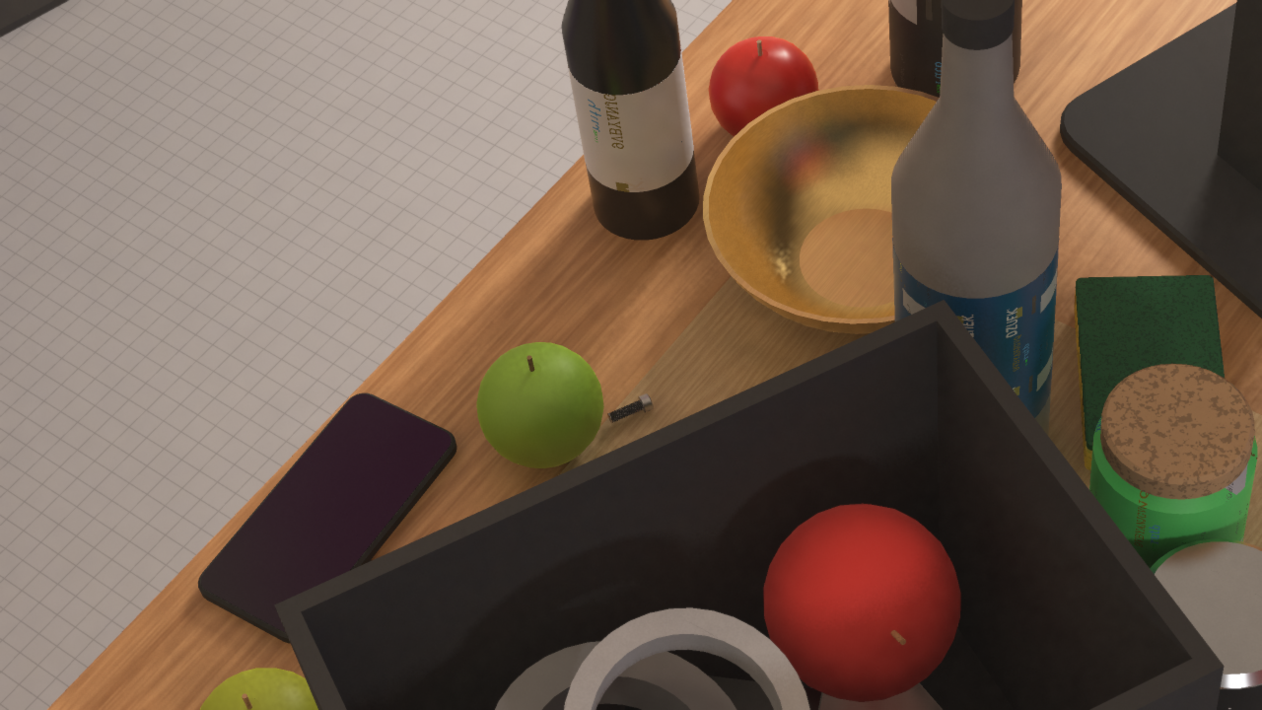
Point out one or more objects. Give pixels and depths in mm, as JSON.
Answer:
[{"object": "bowl", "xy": [815, 204], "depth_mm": 1306}, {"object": "bottle", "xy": [982, 206], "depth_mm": 1032}]

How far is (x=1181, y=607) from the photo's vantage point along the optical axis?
3.299 feet

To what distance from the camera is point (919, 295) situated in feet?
3.56

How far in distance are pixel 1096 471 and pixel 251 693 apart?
1.296 ft

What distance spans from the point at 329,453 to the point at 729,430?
335mm

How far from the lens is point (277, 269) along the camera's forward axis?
2.50m

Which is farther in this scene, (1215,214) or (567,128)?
(567,128)

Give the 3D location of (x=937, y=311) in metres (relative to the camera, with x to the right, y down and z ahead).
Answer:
(0.126, -0.018, 0.978)

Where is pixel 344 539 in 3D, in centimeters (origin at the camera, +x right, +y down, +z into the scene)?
(-14.5, 9.4, 119.9)

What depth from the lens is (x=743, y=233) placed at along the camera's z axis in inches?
50.30

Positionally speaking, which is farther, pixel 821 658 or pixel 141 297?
pixel 141 297

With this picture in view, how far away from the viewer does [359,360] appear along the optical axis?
241.2cm

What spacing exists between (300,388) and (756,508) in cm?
143.8

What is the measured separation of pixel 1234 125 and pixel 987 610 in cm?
34.1

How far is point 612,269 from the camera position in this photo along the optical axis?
4.268 ft

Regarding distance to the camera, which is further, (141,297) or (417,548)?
(141,297)

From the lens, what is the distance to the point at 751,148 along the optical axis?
1.29 meters

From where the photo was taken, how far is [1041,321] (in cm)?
110.3
